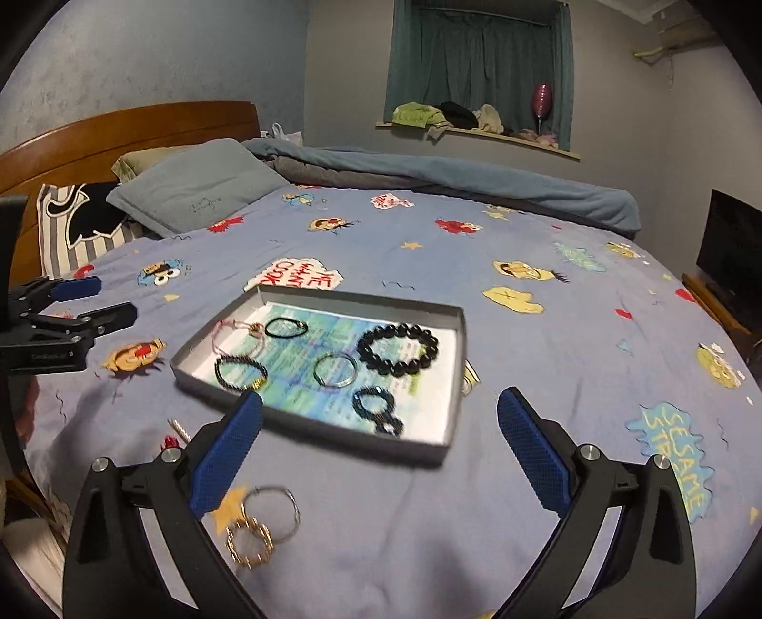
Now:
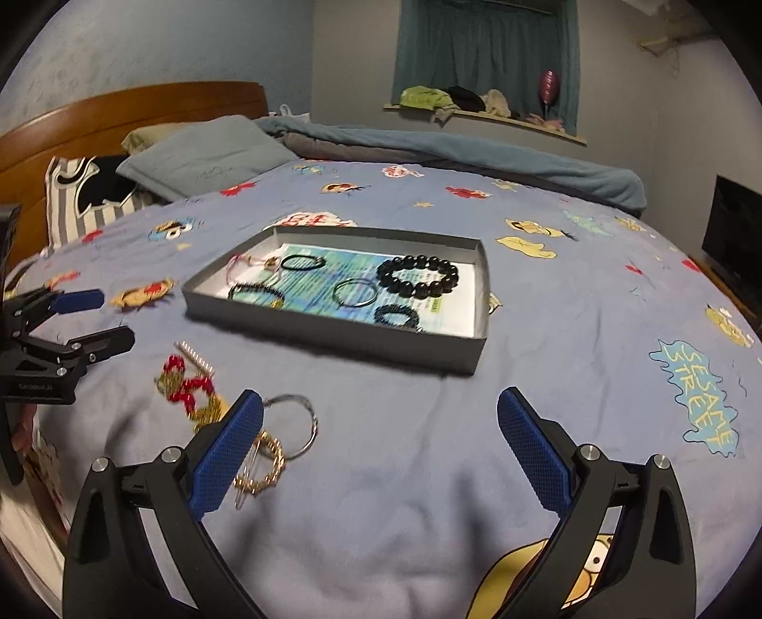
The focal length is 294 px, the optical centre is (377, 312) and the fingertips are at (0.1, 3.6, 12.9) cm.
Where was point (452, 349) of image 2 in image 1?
[420, 451]
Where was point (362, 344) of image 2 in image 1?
[339, 439]
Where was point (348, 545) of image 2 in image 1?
[327, 613]
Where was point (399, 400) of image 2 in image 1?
[371, 492]
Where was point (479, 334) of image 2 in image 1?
[449, 430]
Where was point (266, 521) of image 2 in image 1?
[263, 590]
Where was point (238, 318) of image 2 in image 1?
[225, 399]
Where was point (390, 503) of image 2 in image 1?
[361, 582]
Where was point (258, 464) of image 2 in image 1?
[252, 542]
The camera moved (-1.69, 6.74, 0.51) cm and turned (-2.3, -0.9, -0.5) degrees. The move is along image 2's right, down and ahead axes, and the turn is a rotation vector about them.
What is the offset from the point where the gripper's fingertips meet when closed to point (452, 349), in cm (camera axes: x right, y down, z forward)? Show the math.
Same point in image 1: (420, 451)
Lens distortion: too large to triangulate
Depth: about 19.4 cm
Right of the camera: about 5.1 cm
Down from the camera: about 2.5 cm
Offset = (right, down, depth) - fingertips = (5.1, 2.5, 19.4) - (0.1, 3.6, 12.9) = (5.0, -1.1, 6.5) cm
Would the fingertips close on that exact spot? no
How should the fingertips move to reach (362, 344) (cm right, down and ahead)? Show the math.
Same point in image 1: (339, 439)
Lens distortion: too large to triangulate
Depth: about 21.4 cm
Right of the camera = (x - centre x) * depth / focal length = (362 - 377) * 21.4 / 294 = -1.1 cm
Down from the camera = (y - centre y) * depth / focal length = (344 - 312) * 21.4 / 294 = 2.3 cm
Offset = (right, down, depth) - fingertips = (-1.1, 2.3, 21.4) - (0.1, 3.6, 12.9) = (-1.2, -1.3, 8.5) cm
Would the fingertips close on that exact spot? no
